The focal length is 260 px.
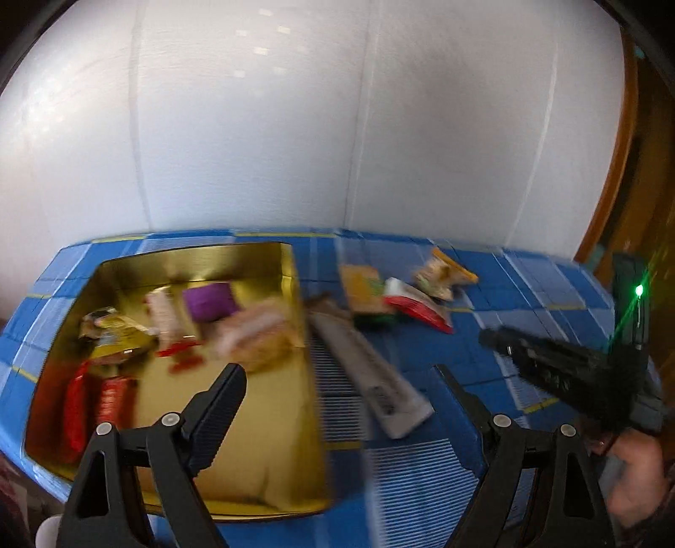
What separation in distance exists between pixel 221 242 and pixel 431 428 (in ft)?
1.256

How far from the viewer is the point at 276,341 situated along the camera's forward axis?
230mm

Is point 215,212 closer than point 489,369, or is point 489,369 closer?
point 489,369

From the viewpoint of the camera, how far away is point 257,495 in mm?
142

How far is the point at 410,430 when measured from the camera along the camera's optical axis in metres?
0.190

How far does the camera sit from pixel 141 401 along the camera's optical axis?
17.9 cm

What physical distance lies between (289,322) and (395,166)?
325 millimetres

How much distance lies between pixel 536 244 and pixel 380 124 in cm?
51.3

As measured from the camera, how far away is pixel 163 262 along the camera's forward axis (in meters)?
0.283

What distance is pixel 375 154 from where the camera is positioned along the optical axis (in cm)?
38.5

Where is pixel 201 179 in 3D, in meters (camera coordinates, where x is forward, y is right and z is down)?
(0.380, -0.228, -0.195)

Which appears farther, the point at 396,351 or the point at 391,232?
the point at 391,232

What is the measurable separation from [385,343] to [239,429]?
0.166 metres

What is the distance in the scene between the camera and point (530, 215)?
1.533 ft

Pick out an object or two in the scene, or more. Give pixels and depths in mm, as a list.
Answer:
- white panelled wall (338, 127): 352 mm

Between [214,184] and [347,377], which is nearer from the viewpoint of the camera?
[347,377]

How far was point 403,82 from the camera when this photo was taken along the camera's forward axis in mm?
302

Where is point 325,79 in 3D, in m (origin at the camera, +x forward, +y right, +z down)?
(0.297, -0.011, -0.323)
